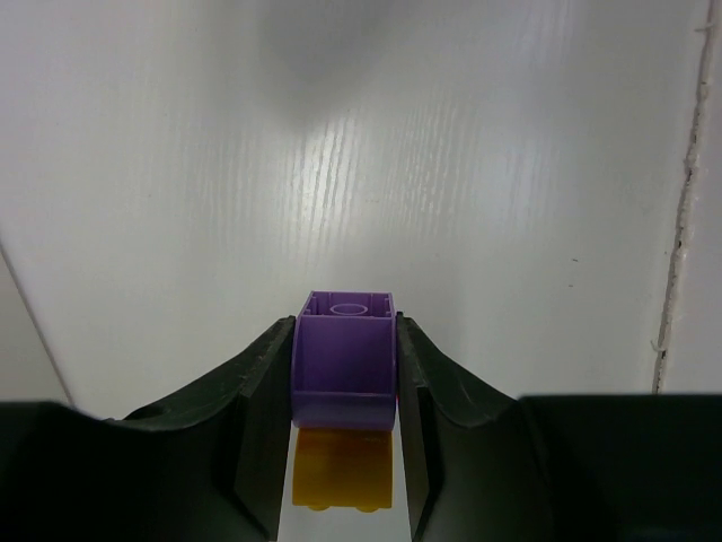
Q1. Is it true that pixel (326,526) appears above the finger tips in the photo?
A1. no

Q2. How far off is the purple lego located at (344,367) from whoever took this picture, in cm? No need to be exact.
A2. approximately 13 centimeters

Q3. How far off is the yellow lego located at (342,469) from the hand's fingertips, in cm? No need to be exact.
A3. approximately 4 centimeters

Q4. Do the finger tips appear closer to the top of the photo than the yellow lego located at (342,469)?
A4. yes

